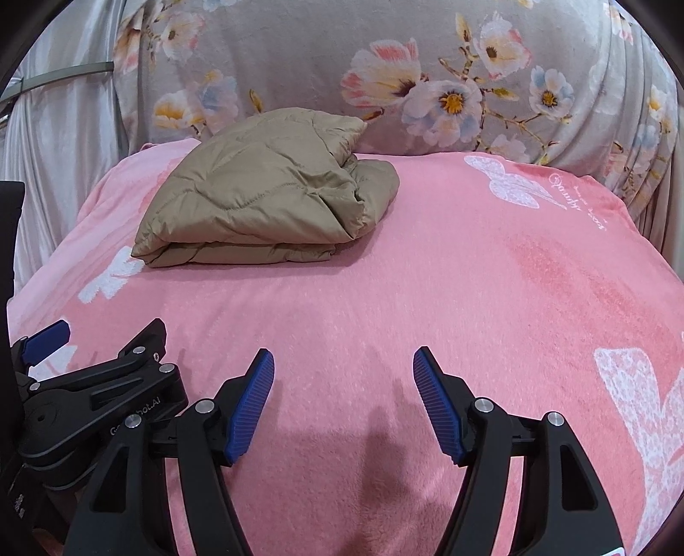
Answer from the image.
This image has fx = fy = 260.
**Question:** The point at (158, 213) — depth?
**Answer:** The range from the camera to the point at (158, 213) is 0.21 m.

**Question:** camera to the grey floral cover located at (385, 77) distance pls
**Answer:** From where the picture was taken, the grey floral cover located at (385, 77) is about 0.44 m away.

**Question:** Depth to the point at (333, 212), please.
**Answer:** The distance between the lens and the point at (333, 212) is 0.22 m.

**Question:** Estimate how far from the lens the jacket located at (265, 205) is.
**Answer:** The camera is separated from the jacket located at (265, 205) by 0.21 m.

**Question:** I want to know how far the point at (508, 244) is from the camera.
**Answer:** Judging by eye, the point at (508, 244) is 0.28 m from the camera.

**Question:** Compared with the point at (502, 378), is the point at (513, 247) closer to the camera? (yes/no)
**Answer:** No

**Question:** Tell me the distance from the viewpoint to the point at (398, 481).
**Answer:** The camera is separated from the point at (398, 481) by 0.10 m.

